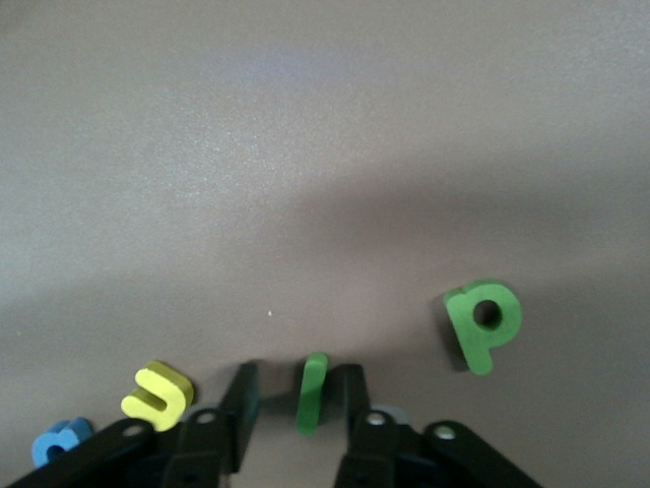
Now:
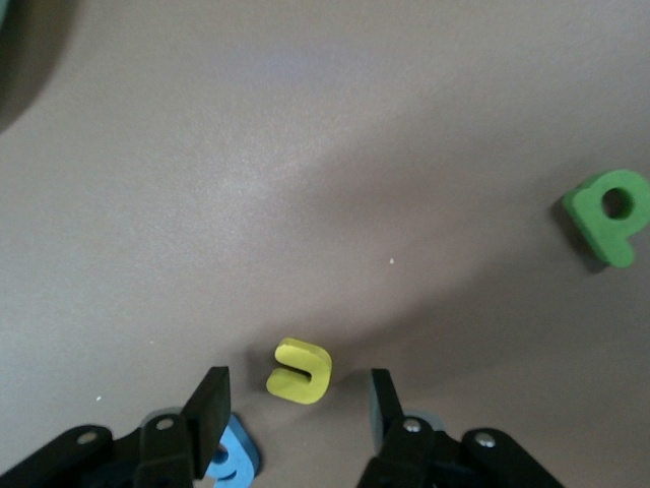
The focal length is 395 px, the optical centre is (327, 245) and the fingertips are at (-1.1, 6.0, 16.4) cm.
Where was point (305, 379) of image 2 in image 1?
[160, 406]
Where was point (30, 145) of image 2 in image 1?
out of view
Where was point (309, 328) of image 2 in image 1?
[178, 357]
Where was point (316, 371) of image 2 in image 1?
[172, 401]
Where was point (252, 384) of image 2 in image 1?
[108, 398]
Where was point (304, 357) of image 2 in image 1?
[163, 385]
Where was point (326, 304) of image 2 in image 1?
[201, 339]
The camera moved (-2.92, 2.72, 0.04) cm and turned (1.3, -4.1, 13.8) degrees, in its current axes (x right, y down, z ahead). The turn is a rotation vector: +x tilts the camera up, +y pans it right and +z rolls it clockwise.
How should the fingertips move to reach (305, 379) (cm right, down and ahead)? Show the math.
In image 1: (160, 406)
Lens distortion: small
Corrected for the turn = (160, 406) rotated by (-1.3, 4.1, -13.8) degrees = (234, 444)
Disparity in x = 234 - 305 = -71 px
Pixels from centre = 234 - 327 = -93 px
Depth = (focal length × move right - pixels from centre × move ahead) / disparity = (395 × (-2.92) - (-93) × 0.04) / (-71) = (-1153.4 - (-3.72)) / (-71) = -1149.68 / (-71) = 16.2 cm
Right of the camera = (x - centre x) × depth / focal length = (305 - 327) × 16.2 / 395 = -0.9 cm
Down from the camera = (y - centre y) × depth / focal length = (379 - 245) × 16.2 / 395 = 5.5 cm
Offset = (right, down, depth) - fingertips = (-0.9, 5.5, 16.2) - (-1.1, 6.0, 16.4) = (0.2, -0.5, -0.2) cm
Would the fingertips close on that exact spot? yes
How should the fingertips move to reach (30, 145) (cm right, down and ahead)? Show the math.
In image 1: out of view, so can't triangulate
Depth by eye ≈ 16.3 cm
Right of the camera ≈ -12.4 cm
Down from the camera ≈ -4.2 cm
Offset = (right, down, depth) - fingertips = (-12.4, -4.2, 16.3) - (-1.1, 6.0, 16.4) = (-11.3, -10.2, -0.1) cm
Would the fingertips close on that exact spot? no
